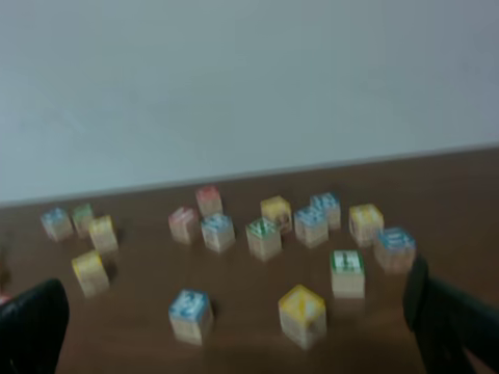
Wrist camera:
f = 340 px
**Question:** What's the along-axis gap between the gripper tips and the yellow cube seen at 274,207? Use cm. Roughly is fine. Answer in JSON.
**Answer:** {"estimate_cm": 32}

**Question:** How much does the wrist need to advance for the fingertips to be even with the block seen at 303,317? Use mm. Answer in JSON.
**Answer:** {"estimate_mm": 142}

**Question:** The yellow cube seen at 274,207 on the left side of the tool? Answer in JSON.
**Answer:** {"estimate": false}

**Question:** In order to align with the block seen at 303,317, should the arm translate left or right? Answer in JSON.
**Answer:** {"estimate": "right"}

